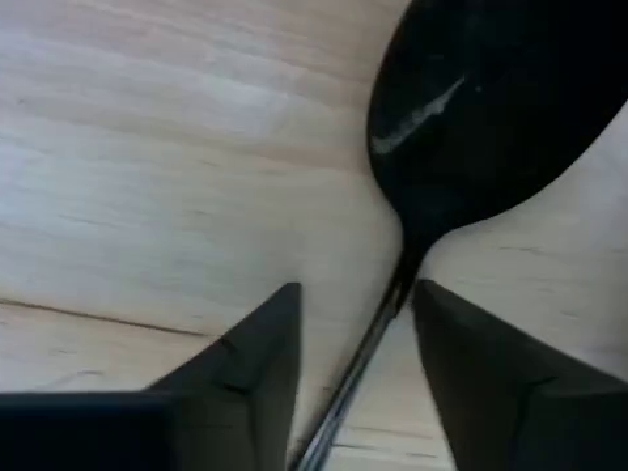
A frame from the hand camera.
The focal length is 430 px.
What's the range from the camera to the dark spoon @ column 500, row 118? Use a full sentence. -> The dark spoon @ column 500, row 118 sits 0.083 m from the camera.
Is the camera closer to the spot at column 571, row 442 than to the spot at column 241, row 304? Yes or no? -> yes
Please tell me the depth of the spot at column 581, row 370 as seen from the camera. Use a full sentence. -> In camera coordinates, the spot at column 581, row 370 has a depth of 0.061 m.
What's the camera depth reading for the spot at column 4, row 123? Use a full sentence. -> The photo places the spot at column 4, row 123 at a depth of 0.090 m.
From where the camera stands, is the spot at column 278, row 22 or the spot at column 308, row 291 closer? Use a full sentence. -> Comparing the spot at column 278, row 22 and the spot at column 308, row 291, the smaller distance from the camera belongs to the spot at column 278, row 22.
How far apart are the spot at column 278, row 22 and the dark spoon @ column 500, row 118 in real space, point to point? Use a full sentence. -> As the crow flies, the spot at column 278, row 22 to the dark spoon @ column 500, row 118 is 0.047 m.
What's the range from the camera to the spot at column 538, row 352? Use a full sentence. -> In this image, the depth of the spot at column 538, row 352 is roughly 0.067 m.
